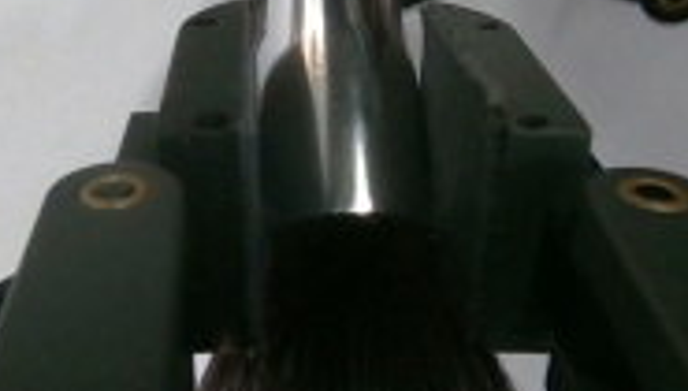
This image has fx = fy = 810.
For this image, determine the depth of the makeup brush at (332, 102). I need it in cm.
approx. 9.4 centimeters

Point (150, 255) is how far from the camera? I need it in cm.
approx. 6.9 centimeters

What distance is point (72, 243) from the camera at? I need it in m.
approx. 0.070 meters

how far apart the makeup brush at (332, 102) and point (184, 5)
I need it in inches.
approx. 4.0 inches

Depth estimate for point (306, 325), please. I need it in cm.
approx. 8.3 centimeters

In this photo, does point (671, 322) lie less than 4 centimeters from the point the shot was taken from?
no

